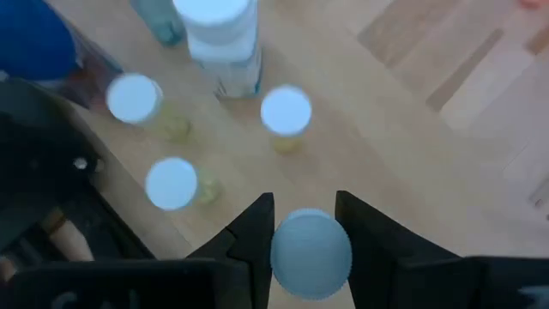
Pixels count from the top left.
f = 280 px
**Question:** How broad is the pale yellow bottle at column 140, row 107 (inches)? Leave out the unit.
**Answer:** 0.9

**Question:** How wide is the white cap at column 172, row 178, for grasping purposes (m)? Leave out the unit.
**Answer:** 0.026

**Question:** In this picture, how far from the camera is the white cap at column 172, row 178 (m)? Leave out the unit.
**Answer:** 0.139

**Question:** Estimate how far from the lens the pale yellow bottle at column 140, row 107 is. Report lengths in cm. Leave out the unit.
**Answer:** 14.4

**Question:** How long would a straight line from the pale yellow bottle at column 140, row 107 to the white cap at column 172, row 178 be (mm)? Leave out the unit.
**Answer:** 42

